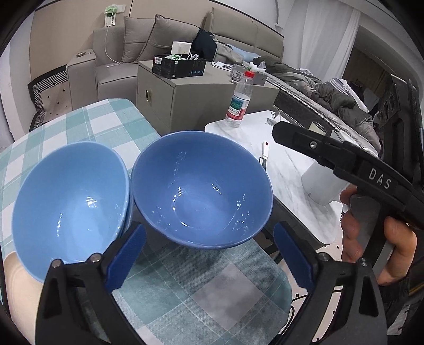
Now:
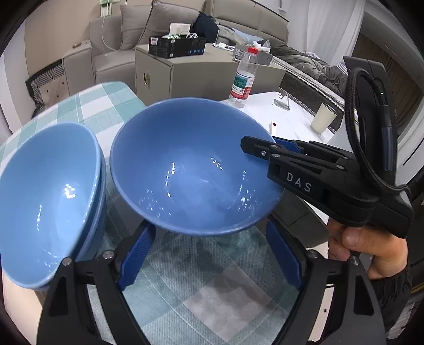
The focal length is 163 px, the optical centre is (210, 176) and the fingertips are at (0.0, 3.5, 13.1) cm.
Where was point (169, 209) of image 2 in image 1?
[175, 225]
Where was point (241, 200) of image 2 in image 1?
[236, 221]
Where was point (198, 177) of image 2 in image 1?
[200, 200]
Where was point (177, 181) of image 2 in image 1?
[182, 202]
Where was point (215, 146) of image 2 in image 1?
[215, 174]
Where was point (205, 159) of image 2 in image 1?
[206, 184]
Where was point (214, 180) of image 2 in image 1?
[213, 203]
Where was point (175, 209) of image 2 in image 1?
[180, 225]
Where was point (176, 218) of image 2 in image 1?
[180, 233]
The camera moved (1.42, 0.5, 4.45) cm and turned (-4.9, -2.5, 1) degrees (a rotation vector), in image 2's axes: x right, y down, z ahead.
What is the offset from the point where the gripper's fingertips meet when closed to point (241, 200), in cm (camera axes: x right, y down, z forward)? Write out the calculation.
Match in image 1: (236, 221)
Lens distortion: small
Without the rotation = (236, 221) rotated by (4.9, 2.5, -1) degrees = (243, 206)
Shift in y = 206 - 200 = 6 px, too small to triangulate
Depth by eye: about 17.8 cm
Right of the camera = (x - centre x) * depth / focal length = (241 - 210) * 17.8 / 163 = 3.4 cm
Down from the camera = (y - centre y) * depth / focal length = (200 - 176) * 17.8 / 163 = 2.6 cm
From the fingertips = (right, down, depth) - fingertips = (3.4, 2.6, 17.8) - (0.0, 3.5, 13.1) = (3.4, -0.9, 4.7) cm
Would the fingertips close on that exact spot? no
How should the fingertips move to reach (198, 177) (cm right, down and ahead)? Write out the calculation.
Match in image 1: (200, 200)
Lens distortion: small
Without the rotation = (200, 200) rotated by (4.9, 2.5, -1) degrees = (207, 186)
Shift in x = 207 - 198 = 9 px, too small to triangulate
Depth by eye: about 19.8 cm
Right of the camera = (x - centre x) * depth / focal length = (198 - 210) * 19.8 / 163 = -1.5 cm
Down from the camera = (y - centre y) * depth / focal length = (177 - 176) * 19.8 / 163 = 0.1 cm
From the fingertips = (right, down, depth) - fingertips = (-1.5, 0.1, 19.8) - (0.0, 3.5, 13.1) = (-1.5, -3.4, 6.7) cm
Would the fingertips close on that exact spot? no
